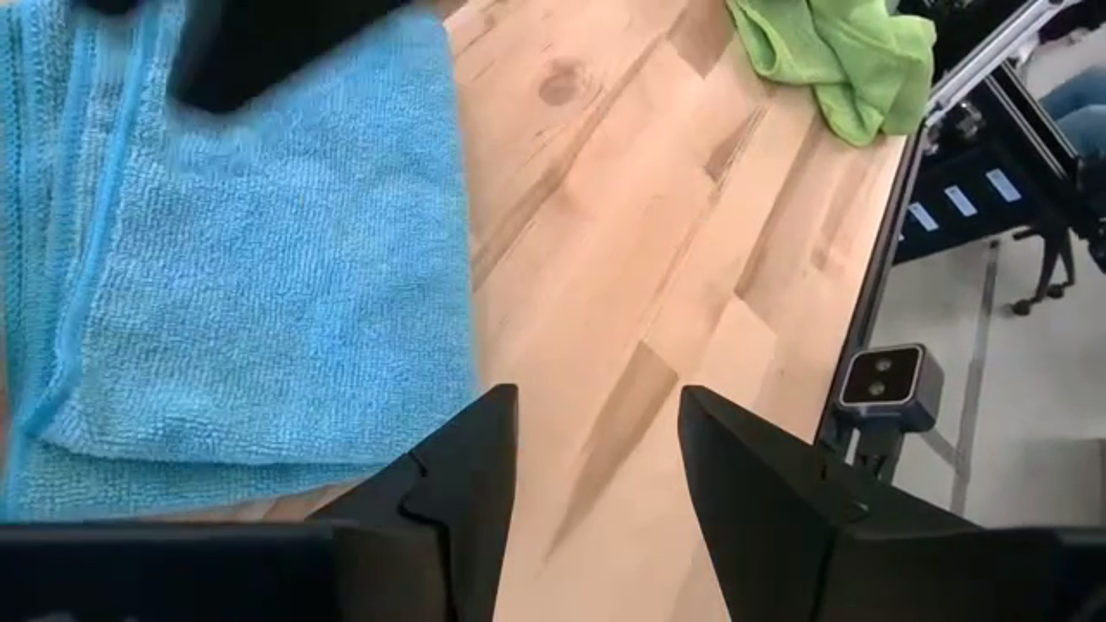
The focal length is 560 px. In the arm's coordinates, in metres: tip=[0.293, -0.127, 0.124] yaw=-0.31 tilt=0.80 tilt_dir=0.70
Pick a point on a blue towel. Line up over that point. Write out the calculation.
Blue towel: at (239, 348)
Going straight down, the gripper lands at: (421, 453)
Error right in the picture ~ -0.069 m
Error up in the picture ~ 0.033 m
Picture right, in the arm's axes = (cos(yaw), sin(yaw)) = (cos(-0.31), sin(-0.31)) = (0.952, -0.305)
Picture up, in the arm's axes = (-sin(yaw), cos(yaw)) = (0.305, 0.952)
Move = error right * picture right + error up * picture up = -0.069 * (0.952, -0.305) + 0.033 * (0.305, 0.952) = (-0.056, 0.052) m
Goal = tip + move = (0.293, -0.127) + (-0.056, 0.052) = (0.237, -0.075) m
Length of the move = sqrt((-0.056)**2 + 0.052**2) = 0.076 m
Lined up before moving (within 0.02 m)? 0.076 >= 0.02, so no
